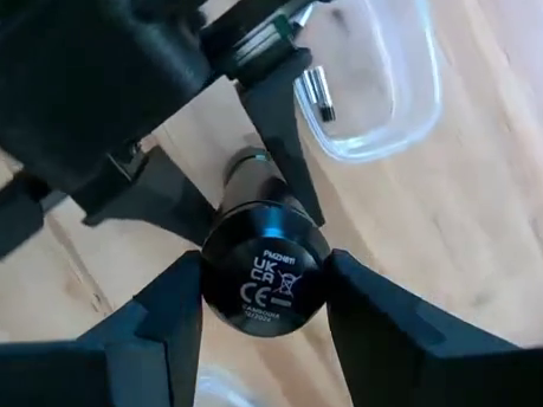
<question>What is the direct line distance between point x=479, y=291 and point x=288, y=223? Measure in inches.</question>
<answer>It's about 11.4 inches.</answer>
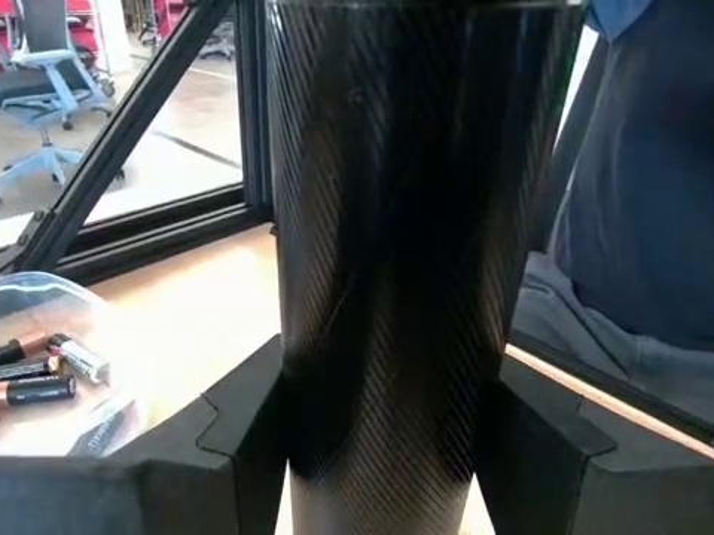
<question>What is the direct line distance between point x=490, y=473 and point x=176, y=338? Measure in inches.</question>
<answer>It's about 10.6 inches.</answer>
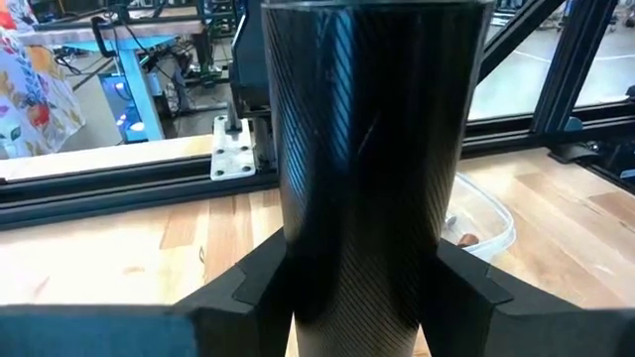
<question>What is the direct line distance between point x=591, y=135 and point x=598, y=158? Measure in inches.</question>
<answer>It's about 1.6 inches.</answer>
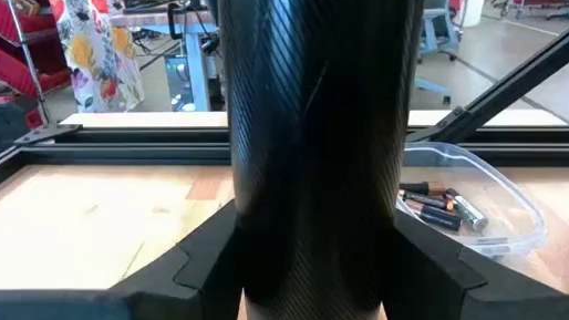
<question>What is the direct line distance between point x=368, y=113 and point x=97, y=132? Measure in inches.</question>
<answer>It's about 17.4 inches.</answer>
